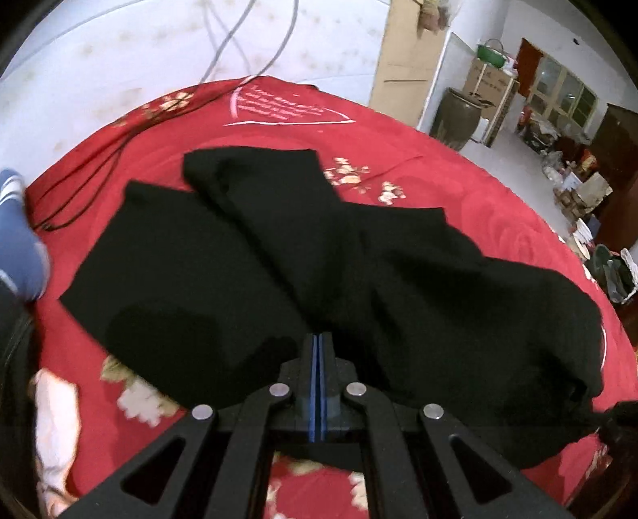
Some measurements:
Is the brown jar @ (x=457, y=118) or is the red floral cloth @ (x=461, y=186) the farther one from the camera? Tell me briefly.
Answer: The brown jar is farther.
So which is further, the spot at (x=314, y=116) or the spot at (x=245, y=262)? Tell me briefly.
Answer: The spot at (x=314, y=116), by depth.
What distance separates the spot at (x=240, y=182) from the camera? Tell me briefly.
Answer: Somewhere near 0.206 m.
